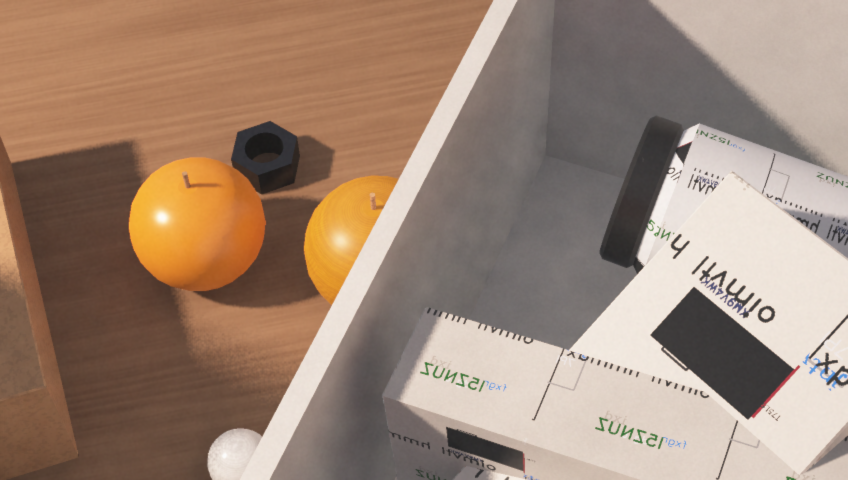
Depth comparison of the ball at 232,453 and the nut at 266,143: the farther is the nut.
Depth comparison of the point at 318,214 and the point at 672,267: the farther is the point at 318,214.
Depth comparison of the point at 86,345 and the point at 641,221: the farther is the point at 86,345.
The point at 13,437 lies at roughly 671 mm from the camera.
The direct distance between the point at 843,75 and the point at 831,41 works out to 21 mm.
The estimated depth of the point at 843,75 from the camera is 668 mm.
